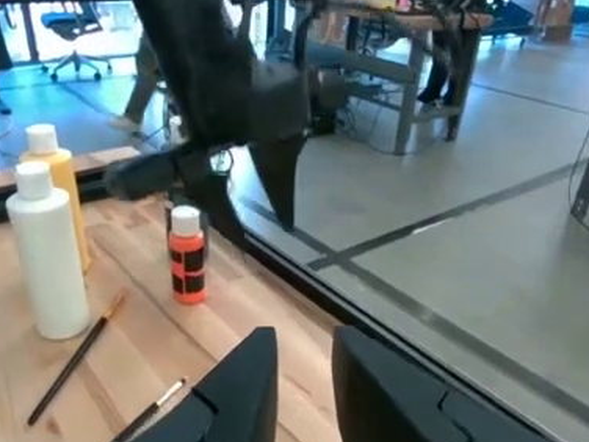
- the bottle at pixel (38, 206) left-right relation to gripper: left
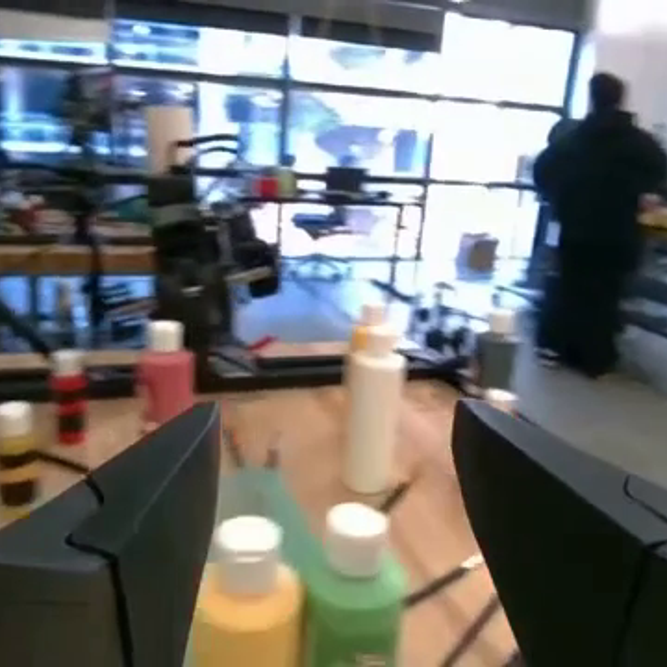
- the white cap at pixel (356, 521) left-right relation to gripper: right
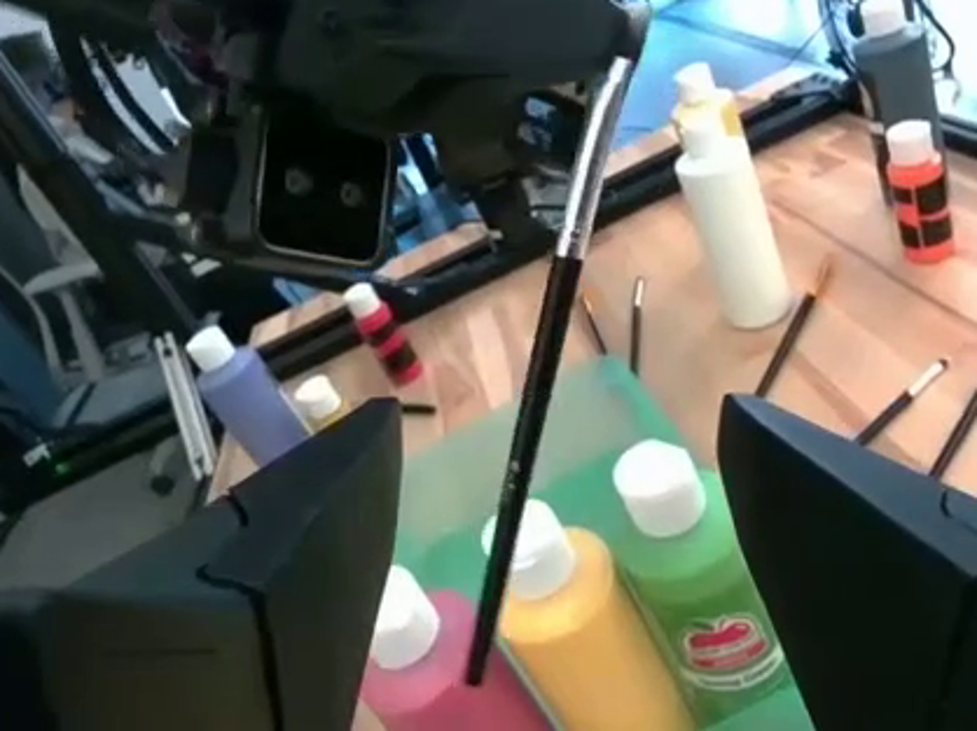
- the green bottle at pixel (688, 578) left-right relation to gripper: right
